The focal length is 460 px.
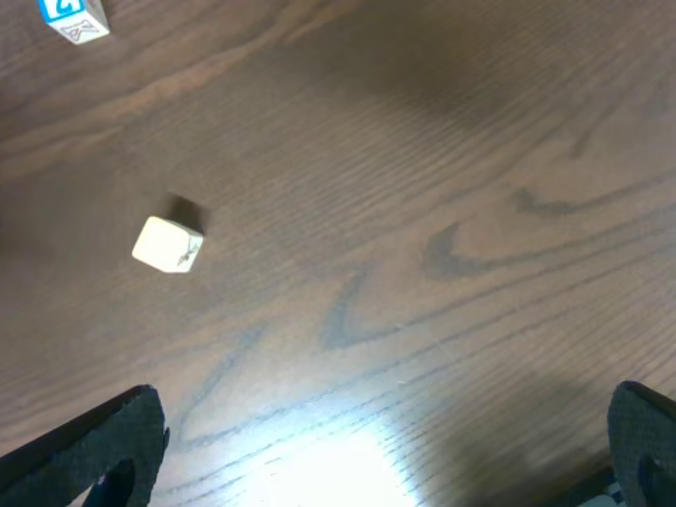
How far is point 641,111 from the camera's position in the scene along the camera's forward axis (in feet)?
1.049

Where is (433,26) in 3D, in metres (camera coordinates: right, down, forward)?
(0.072, -0.171, 0.337)

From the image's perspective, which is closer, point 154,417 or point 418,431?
point 154,417

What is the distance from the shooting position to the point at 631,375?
31.4 cm

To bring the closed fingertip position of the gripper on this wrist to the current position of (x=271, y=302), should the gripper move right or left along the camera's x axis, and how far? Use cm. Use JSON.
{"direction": "left", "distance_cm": 5.6}

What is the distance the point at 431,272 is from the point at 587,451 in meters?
0.172

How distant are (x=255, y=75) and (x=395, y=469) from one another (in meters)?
0.308

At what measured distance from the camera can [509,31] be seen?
33.1cm

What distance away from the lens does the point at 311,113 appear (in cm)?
34.3

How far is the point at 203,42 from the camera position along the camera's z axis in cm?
35.3

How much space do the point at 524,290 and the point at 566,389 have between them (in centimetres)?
7.8

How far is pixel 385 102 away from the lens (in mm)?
338

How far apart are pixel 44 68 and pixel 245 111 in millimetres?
158

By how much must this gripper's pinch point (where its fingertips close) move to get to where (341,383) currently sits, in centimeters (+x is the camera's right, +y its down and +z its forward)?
(-0.5, 6.0, 23.9)

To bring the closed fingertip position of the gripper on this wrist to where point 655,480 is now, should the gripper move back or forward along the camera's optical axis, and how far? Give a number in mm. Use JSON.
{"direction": "back", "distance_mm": 22}

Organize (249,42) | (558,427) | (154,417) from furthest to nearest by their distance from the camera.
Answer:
(249,42) → (558,427) → (154,417)

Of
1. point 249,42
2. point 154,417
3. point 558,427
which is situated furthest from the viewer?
point 249,42

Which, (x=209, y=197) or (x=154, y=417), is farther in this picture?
(x=209, y=197)

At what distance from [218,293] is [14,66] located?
233 mm

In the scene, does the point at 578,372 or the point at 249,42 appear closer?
the point at 578,372

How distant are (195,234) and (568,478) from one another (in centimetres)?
32.0

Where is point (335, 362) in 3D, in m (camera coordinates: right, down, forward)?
(-0.001, 0.079, 0.335)

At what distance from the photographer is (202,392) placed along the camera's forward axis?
1.126 feet

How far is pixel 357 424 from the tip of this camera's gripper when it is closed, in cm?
25.3

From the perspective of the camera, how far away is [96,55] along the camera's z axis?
361 millimetres

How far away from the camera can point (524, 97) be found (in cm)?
32.8

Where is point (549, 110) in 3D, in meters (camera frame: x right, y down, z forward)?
(0.158, -0.107, 0.326)
